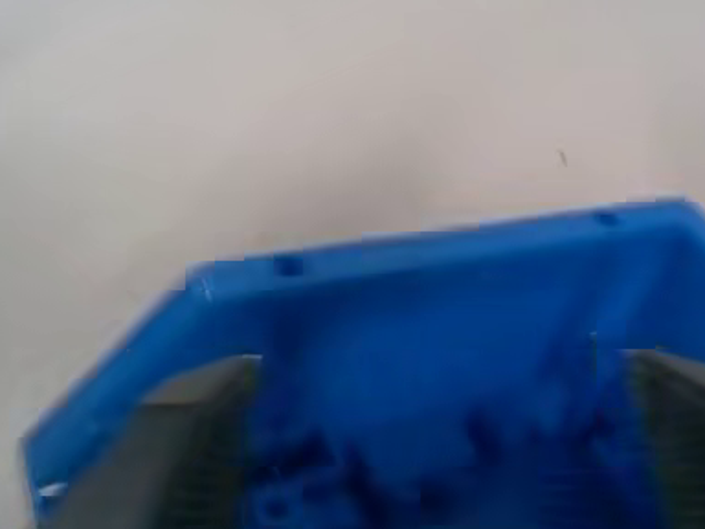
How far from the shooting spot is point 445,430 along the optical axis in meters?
0.202

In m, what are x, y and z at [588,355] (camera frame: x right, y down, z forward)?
(0.071, 0.027, 0.212)

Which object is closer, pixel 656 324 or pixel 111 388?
pixel 111 388

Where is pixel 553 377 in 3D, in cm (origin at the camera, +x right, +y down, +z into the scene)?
(6.0, 3.4, 21.1)

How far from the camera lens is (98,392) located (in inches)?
5.62

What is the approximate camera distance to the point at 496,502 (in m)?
0.193

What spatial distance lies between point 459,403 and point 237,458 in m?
0.120

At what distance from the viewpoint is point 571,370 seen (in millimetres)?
213

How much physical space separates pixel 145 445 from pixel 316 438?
0.369ft

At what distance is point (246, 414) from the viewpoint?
9.6cm

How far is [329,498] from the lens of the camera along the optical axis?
0.579ft

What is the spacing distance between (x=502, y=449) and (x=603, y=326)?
46mm

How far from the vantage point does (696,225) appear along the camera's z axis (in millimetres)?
195

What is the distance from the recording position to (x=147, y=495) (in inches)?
2.58

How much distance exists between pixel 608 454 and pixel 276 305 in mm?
119

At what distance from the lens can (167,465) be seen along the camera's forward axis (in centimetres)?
6.9

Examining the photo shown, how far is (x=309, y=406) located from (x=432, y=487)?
0.147ft

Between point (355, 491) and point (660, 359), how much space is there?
0.108 m

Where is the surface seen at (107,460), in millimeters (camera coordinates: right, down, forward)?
(-24, 19, 72)
